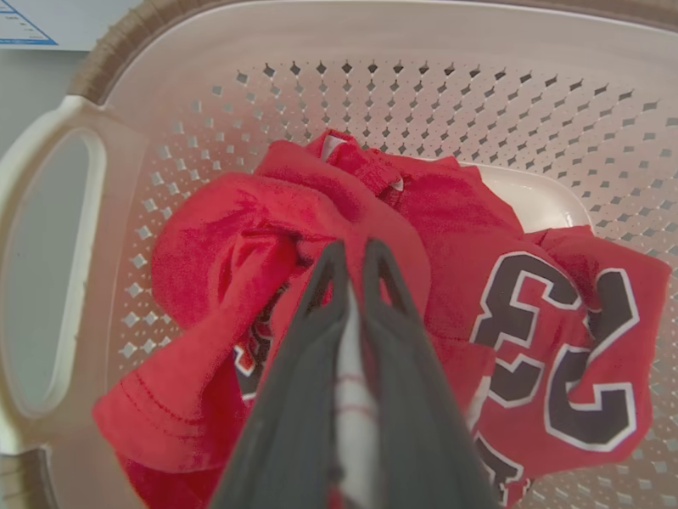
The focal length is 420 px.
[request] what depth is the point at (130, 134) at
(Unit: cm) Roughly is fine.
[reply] 18
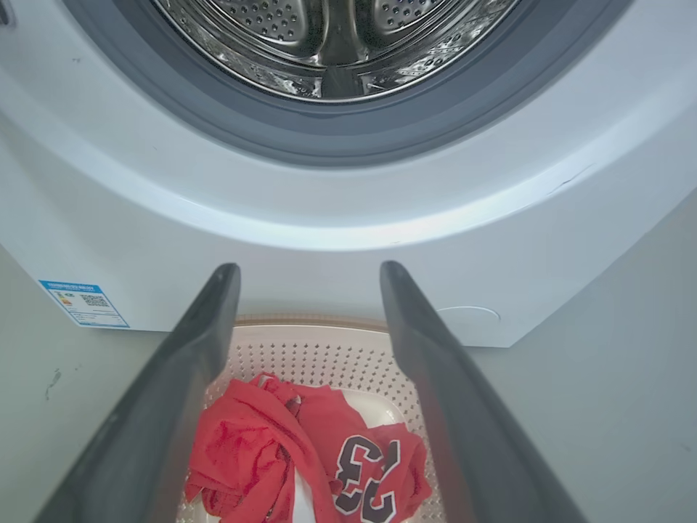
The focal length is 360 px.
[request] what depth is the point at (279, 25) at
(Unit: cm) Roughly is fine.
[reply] 53
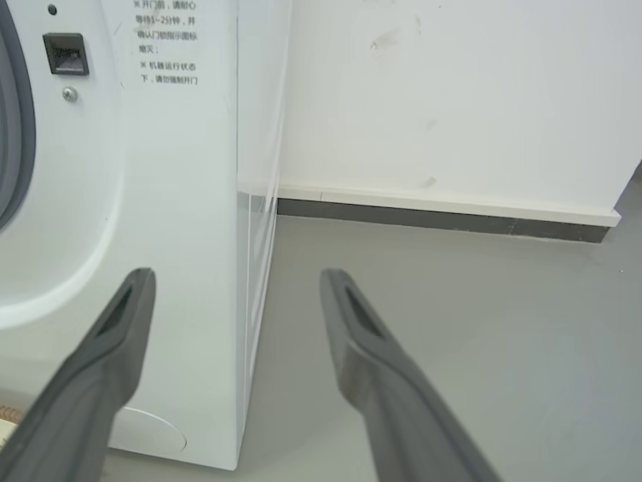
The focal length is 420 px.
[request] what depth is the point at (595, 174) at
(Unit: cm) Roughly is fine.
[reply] 90
